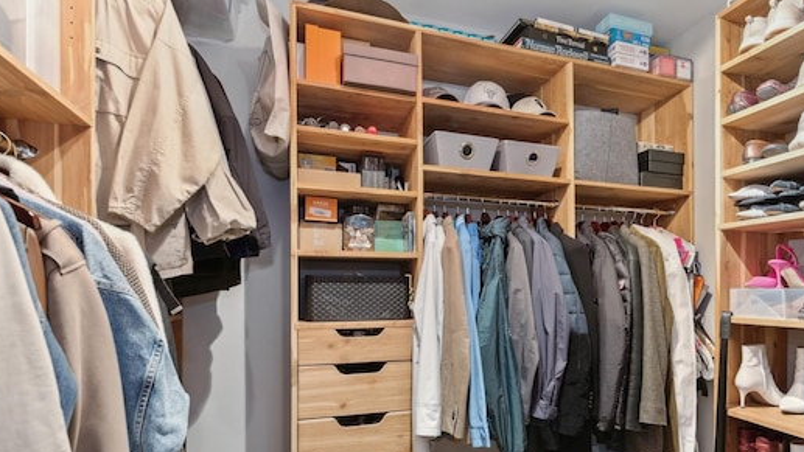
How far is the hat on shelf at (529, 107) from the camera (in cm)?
186.4
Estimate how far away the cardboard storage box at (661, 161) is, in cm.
204.7
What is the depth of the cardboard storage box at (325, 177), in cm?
161.1
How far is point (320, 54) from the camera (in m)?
1.573
